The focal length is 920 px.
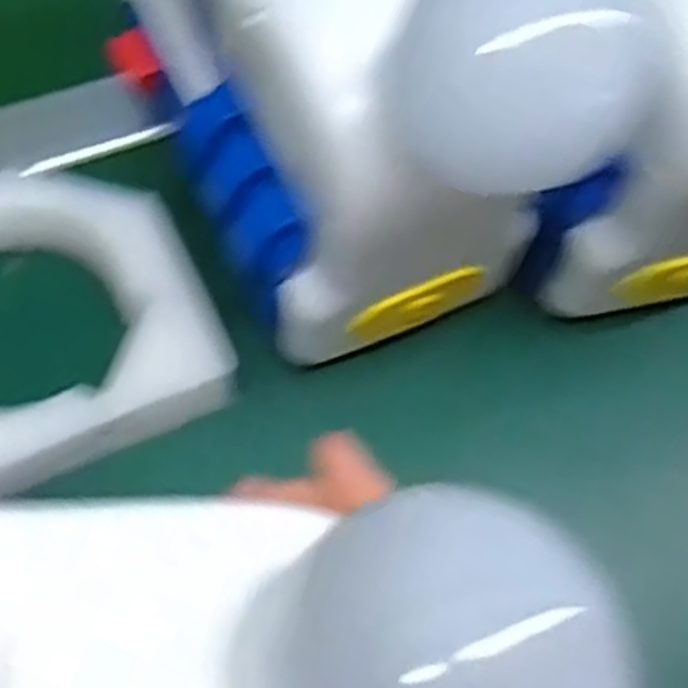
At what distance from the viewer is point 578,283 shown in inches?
14.15

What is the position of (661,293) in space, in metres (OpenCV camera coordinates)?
(0.124, -0.021, 0.373)

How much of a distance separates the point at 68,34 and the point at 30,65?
0.089ft

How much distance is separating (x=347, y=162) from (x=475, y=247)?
0.083m

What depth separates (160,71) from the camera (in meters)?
0.358

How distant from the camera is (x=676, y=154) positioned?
0.981 ft

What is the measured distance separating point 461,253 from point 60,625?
0.188 metres

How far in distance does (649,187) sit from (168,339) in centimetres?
17.2

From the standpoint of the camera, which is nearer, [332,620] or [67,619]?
[332,620]

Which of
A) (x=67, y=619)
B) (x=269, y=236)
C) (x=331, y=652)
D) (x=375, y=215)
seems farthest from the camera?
(x=269, y=236)

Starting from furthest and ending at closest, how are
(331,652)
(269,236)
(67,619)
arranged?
(269,236) > (67,619) > (331,652)

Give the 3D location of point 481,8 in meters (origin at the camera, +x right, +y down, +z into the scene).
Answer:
(0.033, -0.079, 0.216)

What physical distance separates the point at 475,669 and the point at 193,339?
0.644 feet

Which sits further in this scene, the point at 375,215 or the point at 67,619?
the point at 375,215

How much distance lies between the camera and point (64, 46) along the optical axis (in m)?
0.475

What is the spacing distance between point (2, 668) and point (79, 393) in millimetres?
142

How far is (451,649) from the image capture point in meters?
0.157

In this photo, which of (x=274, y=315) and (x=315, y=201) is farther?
(x=274, y=315)

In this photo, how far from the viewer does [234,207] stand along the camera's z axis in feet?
1.027

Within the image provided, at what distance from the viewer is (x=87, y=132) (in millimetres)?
409

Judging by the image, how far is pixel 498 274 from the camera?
0.362 metres

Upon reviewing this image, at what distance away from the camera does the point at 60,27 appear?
0.471 m

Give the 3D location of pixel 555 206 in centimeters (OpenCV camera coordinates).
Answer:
(7.5, -4.9, 33.3)
